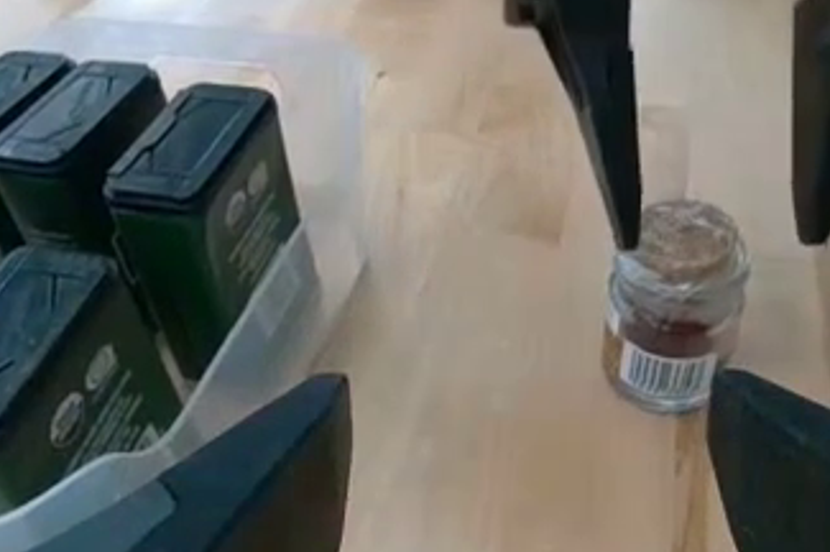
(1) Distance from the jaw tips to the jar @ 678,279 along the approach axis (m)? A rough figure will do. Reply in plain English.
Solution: Roughly 0.12 meters.
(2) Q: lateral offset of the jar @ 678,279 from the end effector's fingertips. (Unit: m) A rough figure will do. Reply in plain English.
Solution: Something like 0.05 meters to the right.
